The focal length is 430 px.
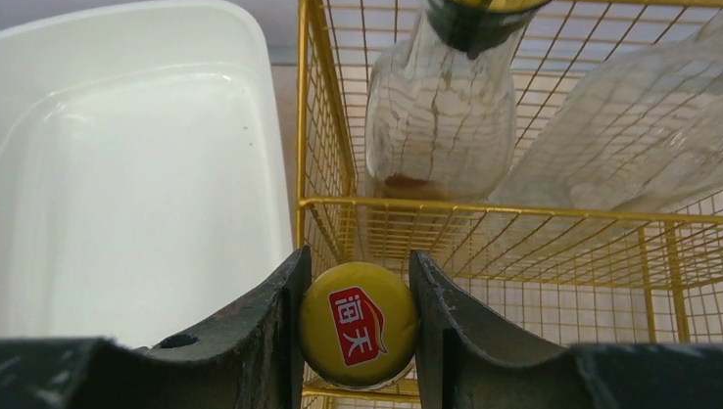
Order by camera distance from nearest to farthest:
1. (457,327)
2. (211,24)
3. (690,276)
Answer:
(457,327), (690,276), (211,24)

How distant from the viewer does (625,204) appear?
16.2 cm

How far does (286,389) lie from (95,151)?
401 millimetres

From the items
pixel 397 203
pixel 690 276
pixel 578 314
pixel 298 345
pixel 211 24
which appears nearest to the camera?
pixel 298 345

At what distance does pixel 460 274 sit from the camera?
34.1 cm

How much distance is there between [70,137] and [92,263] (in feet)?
0.422

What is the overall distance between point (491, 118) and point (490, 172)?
30 millimetres

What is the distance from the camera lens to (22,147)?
391mm

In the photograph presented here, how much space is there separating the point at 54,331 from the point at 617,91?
1.425 ft

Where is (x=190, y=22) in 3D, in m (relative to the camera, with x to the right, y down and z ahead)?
(-0.147, -0.158, 0.365)

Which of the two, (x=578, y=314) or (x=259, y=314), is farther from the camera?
(x=578, y=314)

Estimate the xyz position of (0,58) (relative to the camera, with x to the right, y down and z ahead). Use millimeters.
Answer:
(-305, -124, 361)

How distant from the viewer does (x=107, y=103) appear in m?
0.415

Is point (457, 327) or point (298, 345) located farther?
point (298, 345)

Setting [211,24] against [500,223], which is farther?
[211,24]

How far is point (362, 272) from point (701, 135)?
4.63 inches

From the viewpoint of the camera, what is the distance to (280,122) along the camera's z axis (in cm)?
40.3

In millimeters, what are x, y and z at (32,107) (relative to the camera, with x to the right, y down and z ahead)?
(-305, -90, 396)

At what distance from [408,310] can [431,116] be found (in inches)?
2.40

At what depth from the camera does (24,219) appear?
382 millimetres

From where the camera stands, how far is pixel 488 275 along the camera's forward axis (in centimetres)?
34.2

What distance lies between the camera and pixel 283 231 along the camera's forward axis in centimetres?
36.1

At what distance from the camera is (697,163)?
13.9 centimetres
